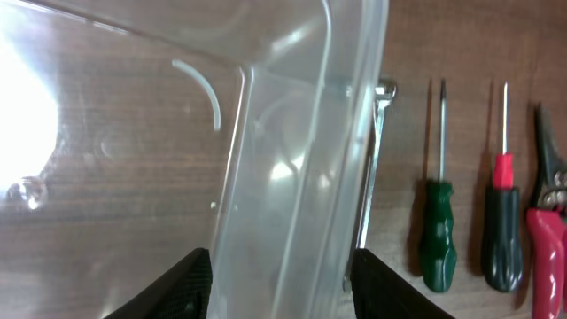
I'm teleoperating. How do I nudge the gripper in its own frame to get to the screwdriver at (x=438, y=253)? Move 9.7 centimeters to the right, 6.0 centimeters down and 6.5 centimeters forward.
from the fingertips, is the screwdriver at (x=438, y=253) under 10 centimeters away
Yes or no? No
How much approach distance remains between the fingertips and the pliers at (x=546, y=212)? About 10.1 centimeters, forward only.
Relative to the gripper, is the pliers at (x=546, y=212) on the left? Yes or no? No
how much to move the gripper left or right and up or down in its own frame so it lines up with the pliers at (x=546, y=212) The in-plane displacement from the gripper axis to the pliers at (x=546, y=212) amounts to 19.2 centimeters to the right and 5.4 centimeters down.
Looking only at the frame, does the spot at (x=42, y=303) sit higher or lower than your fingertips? The spot at (x=42, y=303) is lower in the frame.
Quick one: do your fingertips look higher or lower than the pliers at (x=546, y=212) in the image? In the image, the fingertips appear lower than the pliers at (x=546, y=212).
